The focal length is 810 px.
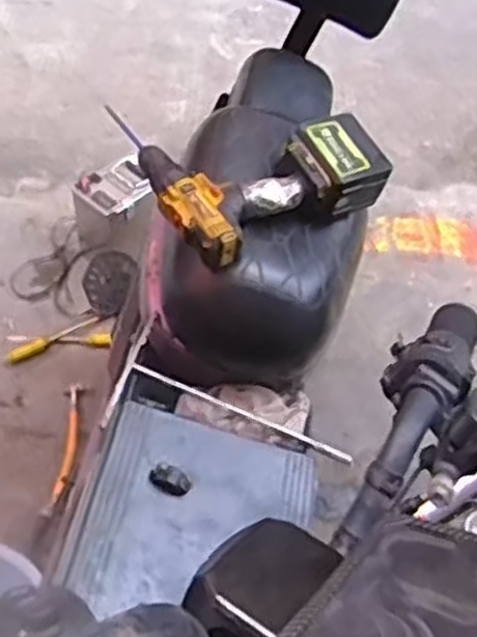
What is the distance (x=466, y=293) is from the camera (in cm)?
182.0

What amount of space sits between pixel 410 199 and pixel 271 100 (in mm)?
879

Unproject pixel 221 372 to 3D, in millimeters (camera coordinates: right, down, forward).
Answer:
(-21, 65, 1004)

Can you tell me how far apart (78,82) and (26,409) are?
103.5 cm

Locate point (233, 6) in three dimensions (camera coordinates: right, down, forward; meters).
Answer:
(-0.016, -0.969, 2.444)

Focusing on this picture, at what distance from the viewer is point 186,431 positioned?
897mm

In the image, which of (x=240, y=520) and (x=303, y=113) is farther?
(x=303, y=113)

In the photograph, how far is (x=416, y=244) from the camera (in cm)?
197.7

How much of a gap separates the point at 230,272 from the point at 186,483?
0.242m

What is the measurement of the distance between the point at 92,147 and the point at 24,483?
881mm

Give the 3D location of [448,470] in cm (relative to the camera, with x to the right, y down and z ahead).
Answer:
(14.5, 10.4, 56.5)

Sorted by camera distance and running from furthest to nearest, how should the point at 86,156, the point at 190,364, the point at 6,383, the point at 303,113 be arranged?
1. the point at 86,156
2. the point at 6,383
3. the point at 303,113
4. the point at 190,364

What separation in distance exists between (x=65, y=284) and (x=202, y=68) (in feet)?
2.787

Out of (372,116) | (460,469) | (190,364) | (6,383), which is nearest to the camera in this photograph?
(460,469)

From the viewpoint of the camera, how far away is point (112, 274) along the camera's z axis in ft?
4.920

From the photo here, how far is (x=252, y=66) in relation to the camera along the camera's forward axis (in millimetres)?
1301

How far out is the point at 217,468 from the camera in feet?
2.939

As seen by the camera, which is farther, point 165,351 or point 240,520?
point 165,351

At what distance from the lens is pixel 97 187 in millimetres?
1735

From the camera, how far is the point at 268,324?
3.185 feet

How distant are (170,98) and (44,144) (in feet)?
1.323

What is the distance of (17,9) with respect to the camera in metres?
2.382

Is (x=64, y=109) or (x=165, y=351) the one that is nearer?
(x=165, y=351)
